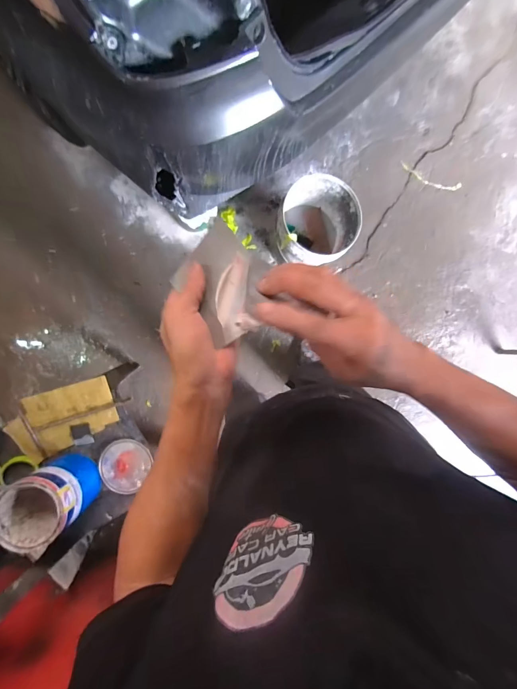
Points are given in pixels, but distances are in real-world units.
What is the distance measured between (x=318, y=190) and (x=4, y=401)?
1.445 meters

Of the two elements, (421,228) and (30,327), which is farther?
(421,228)

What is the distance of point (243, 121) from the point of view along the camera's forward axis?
0.682m

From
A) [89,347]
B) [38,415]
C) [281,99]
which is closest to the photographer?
[281,99]

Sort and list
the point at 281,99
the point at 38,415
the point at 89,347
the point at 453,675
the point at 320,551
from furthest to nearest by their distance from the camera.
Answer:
the point at 89,347
the point at 38,415
the point at 281,99
the point at 320,551
the point at 453,675

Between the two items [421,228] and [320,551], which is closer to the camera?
[320,551]

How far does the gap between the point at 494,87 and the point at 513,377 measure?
1359 mm

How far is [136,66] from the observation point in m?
0.589

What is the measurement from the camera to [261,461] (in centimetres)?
35.0

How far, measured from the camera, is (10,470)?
87.9 centimetres

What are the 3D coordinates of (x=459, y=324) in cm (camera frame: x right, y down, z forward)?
(92.4, -9.1, 144.7)

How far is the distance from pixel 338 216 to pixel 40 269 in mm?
1231

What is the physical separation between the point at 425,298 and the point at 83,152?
1.577m

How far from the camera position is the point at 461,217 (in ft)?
4.867

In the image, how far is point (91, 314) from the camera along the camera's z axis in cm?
126.4

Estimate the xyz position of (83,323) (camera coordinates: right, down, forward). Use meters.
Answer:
(-0.700, -0.082, 1.263)

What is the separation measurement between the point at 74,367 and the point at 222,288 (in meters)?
1.182

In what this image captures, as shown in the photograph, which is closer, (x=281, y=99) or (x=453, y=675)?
(x=453, y=675)

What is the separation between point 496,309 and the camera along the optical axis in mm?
1483

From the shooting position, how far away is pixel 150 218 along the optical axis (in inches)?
52.25

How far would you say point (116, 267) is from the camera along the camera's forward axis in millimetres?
1312

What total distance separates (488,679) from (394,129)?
182.7 centimetres

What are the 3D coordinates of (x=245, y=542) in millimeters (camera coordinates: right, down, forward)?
(-10, 157, 250)
